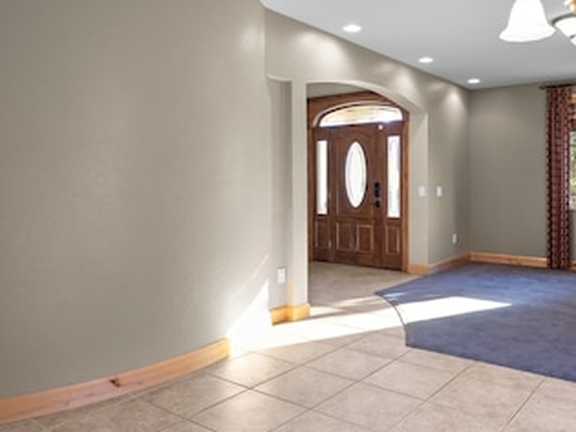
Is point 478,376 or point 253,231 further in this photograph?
point 253,231

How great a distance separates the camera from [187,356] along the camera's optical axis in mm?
3568

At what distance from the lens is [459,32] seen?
482cm

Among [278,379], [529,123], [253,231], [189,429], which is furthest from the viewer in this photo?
[529,123]

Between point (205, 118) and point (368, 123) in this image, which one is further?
point (368, 123)

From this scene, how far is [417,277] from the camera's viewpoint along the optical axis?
6666 mm

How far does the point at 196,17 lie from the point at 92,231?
1590 millimetres

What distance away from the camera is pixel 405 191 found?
6940 mm

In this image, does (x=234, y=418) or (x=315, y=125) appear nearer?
(x=234, y=418)

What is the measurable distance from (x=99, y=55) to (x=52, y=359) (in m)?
1.77

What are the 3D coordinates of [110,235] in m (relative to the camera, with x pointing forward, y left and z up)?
(3.20, 1.05, -0.11)

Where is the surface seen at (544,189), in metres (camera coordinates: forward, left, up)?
(7.00, -3.79, 0.39)

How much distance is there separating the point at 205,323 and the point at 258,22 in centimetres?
240

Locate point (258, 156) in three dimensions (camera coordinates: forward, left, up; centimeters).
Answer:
(426, 22, 50)

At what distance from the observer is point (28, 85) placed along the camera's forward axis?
292 centimetres

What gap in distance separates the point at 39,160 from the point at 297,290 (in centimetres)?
254

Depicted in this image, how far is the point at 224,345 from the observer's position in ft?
12.6

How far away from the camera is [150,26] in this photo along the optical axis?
3287 mm

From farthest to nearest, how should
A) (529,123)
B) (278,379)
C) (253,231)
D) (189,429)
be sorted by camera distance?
(529,123) → (253,231) → (278,379) → (189,429)

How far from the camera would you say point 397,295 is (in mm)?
5637

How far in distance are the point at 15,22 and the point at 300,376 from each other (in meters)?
2.68

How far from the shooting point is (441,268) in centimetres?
708

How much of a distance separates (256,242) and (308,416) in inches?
66.7
